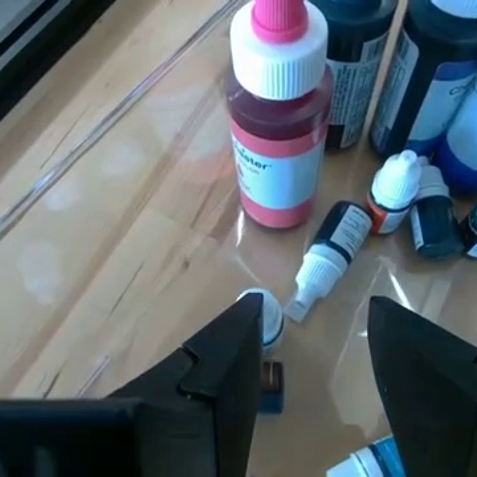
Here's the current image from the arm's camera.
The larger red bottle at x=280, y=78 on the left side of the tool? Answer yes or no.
yes
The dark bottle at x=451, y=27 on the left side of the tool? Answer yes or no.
no
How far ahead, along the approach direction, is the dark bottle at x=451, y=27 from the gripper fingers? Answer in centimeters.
around 5.8 centimeters
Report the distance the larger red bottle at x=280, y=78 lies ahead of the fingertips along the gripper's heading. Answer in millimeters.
around 29 millimeters
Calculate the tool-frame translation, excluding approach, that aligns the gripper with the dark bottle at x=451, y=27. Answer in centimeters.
4.4 centimeters to the right, then 7.4 centimeters up
